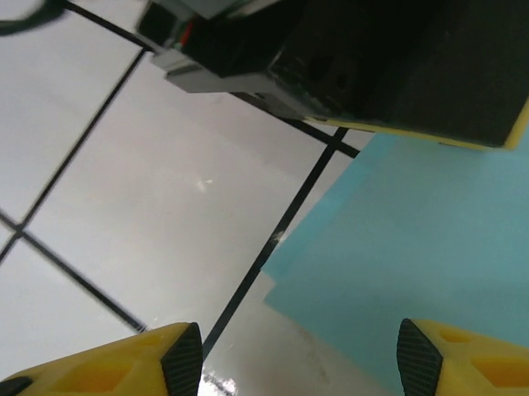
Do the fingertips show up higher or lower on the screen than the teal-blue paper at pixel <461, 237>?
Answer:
The fingertips are lower in the photo.
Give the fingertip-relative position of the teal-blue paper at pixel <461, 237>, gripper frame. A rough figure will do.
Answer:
To get to the teal-blue paper at pixel <461, 237>: 6 cm right, 1 cm up and 4 cm forward.
